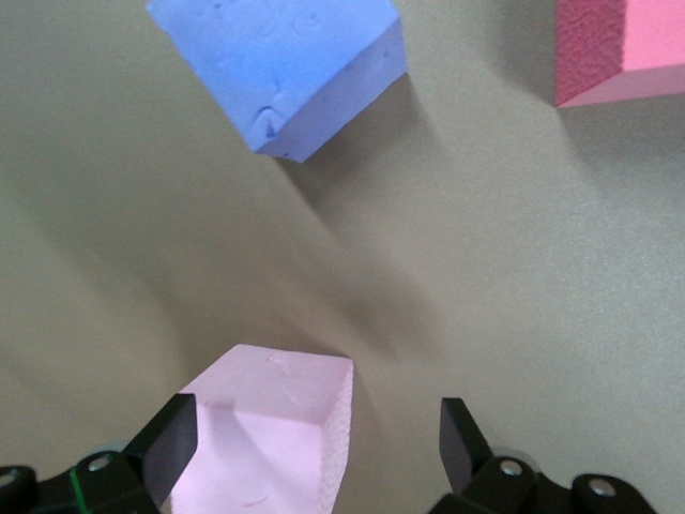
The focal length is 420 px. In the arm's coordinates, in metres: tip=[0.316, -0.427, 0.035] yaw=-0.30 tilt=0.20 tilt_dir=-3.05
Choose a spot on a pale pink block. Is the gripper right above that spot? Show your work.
Pale pink block: pixel (268, 439)
Going straight down, the gripper lands at: (319, 418)
Gap right in the image ≈ -0.017 m
Gap up in the image ≈ -0.002 m
Image right, in the arm's axes = (cos(yaw), sin(yaw)) = (cos(-0.30), sin(-0.30)) = (0.955, -0.296)
Image up, in the arm's axes = (-sin(yaw), cos(yaw)) = (0.296, 0.955)
Move = gap right × image right + gap up × image up = -0.017 × (0.955, -0.296) + (-0.002) × (0.296, 0.955) = (-0.017, 0.003) m
New position = tip + move = (0.316, -0.427) + (-0.017, 0.003) = (0.299, -0.424) m
Length of the move = √((-0.017)² + 0.003²) = 0.017 m
Lined up (within 0.02 m)? 0.017 < 0.02, so yes
